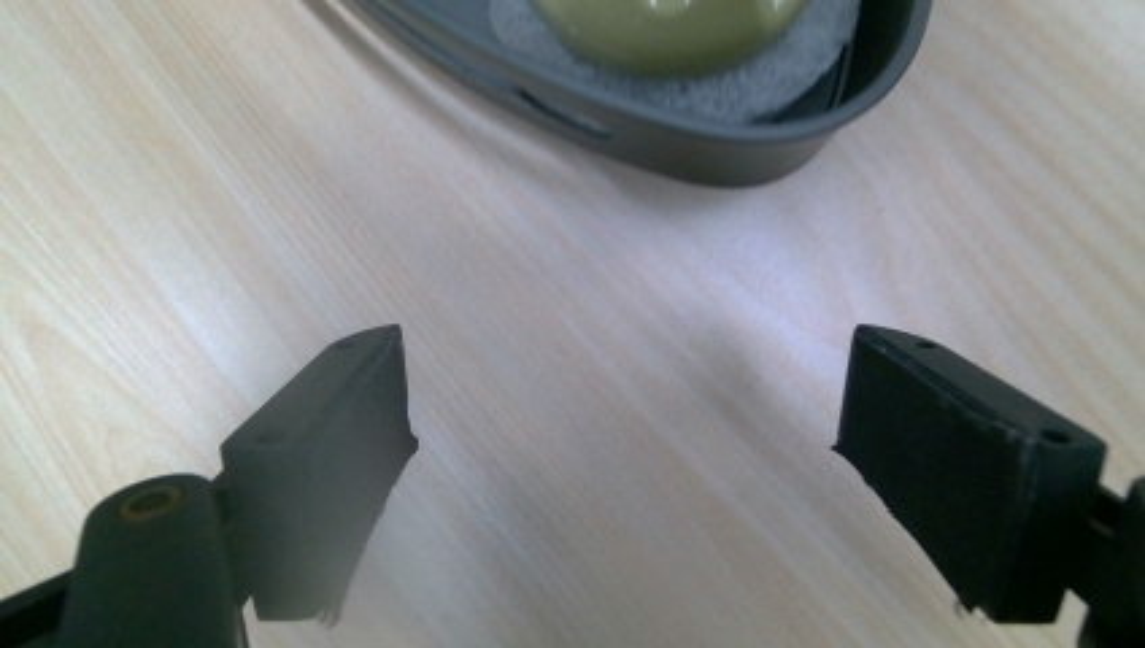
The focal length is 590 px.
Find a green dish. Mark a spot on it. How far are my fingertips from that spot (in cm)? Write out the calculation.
Where the fingertips would meet: at (618, 357), depth ~ 11.2 cm
Green dish: at (646, 36), depth ~ 11.2 cm
Forward = object depth - fingertip depth = 11.2 - 11.2 = 0.0 cm
Right of the fingertips ~ 0.6 cm
Down from the fingertips ~ -6.1 cm
Straight-line distance = sqrt(forward**2 + right**2 + down**2) = sqrt(0.0**2 + 0.6**2 + (-6.1)**2) = 6.1 cm
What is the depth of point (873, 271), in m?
0.14
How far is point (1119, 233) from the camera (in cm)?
13.9
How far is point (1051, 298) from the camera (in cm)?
14.1
